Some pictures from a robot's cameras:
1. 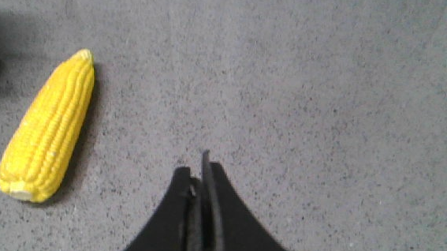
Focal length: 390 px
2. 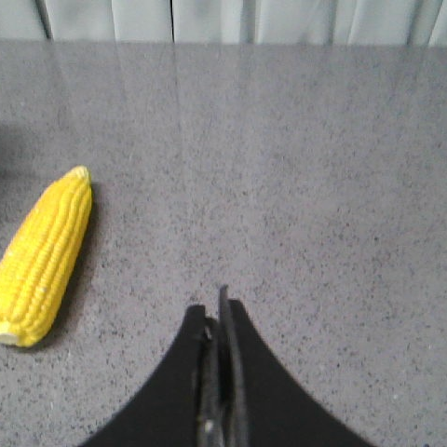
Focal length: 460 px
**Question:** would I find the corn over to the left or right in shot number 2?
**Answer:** Left

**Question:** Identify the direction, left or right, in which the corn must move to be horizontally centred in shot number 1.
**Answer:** Right

